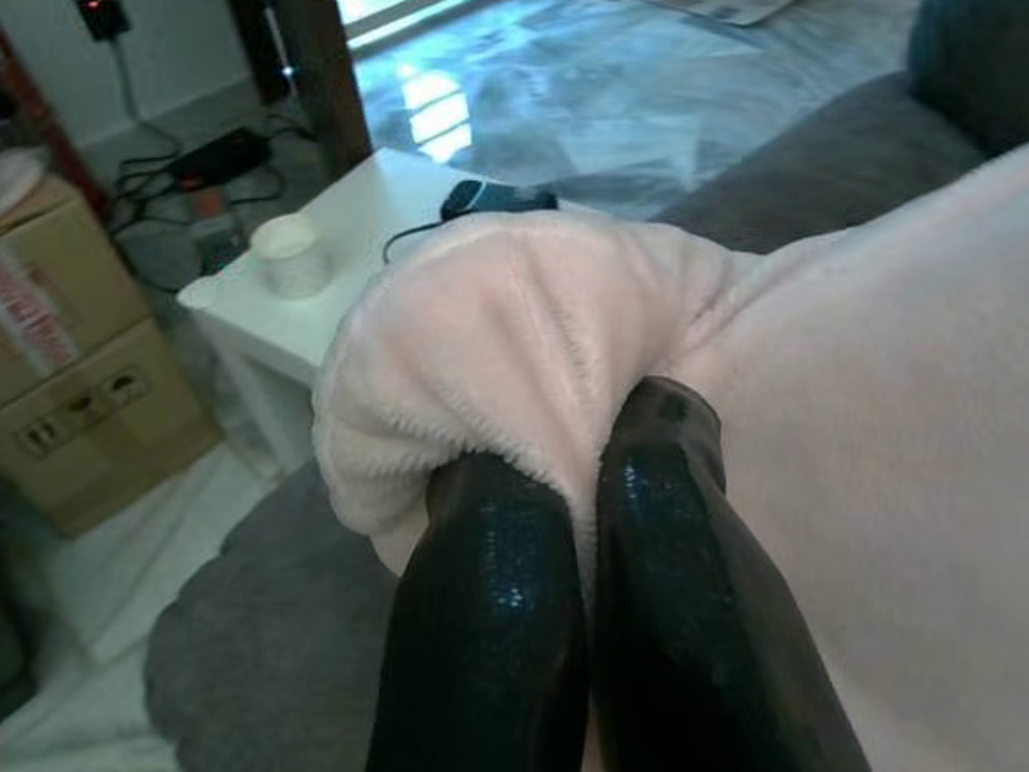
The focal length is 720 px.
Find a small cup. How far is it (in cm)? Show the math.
Position in the image: (284, 245)
Opposite edges: (277, 219), (303, 296)
Size in the image = √((303 - 277)² + (296 - 219)²) = 81 px
Actual size ≈ 8.2 cm
Depth = focal length · actual size / size in the image = 720 · 8.2 / 81 = 72.9 cm
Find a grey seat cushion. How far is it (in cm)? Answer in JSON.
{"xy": [874, 149], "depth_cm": 45.0}
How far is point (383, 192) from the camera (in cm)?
84.9
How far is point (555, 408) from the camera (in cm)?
7.6
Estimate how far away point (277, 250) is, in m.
0.701
